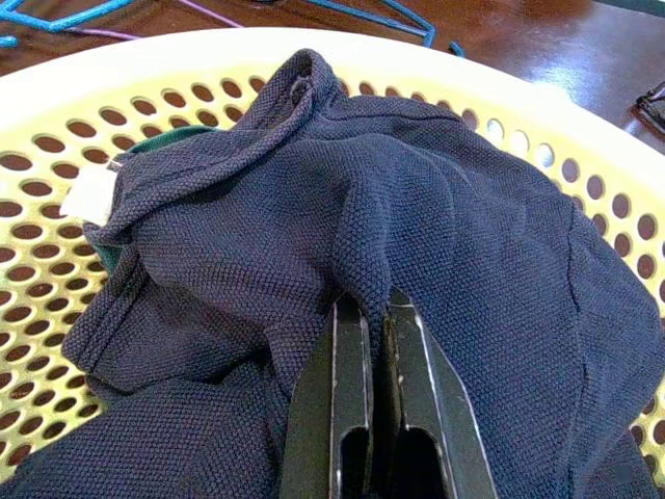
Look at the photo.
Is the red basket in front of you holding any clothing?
Yes, it holds clothing, but the basket is pale yellow, not red.

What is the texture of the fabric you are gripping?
It has a bumpy, woven-looking knit texture.

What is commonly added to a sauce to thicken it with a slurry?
Cornstarch mixed with cold water

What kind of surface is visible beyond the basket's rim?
A shiny dark brown surface

Not the pixel distance, the real one: how far is the navy garment at column 343, row 229 from the point at column 203, row 107? Use meters. No need to be exact. Leave out the unit.
0.10

From where this photo was taken, how far away is the point at column 91, row 452? Use meters. No need to be exact. Leave out the unit.
0.09

